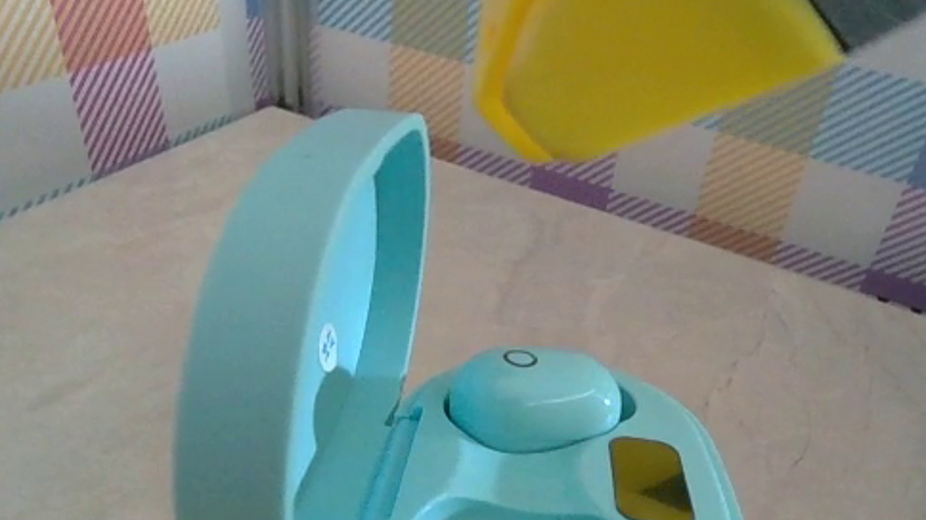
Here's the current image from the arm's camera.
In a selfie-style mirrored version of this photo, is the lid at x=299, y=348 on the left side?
no
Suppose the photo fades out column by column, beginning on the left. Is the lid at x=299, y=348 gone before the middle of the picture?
yes
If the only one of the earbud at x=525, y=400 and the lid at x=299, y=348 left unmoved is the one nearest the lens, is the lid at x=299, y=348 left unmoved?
yes
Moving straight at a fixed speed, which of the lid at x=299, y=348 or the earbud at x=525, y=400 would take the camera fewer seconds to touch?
the lid
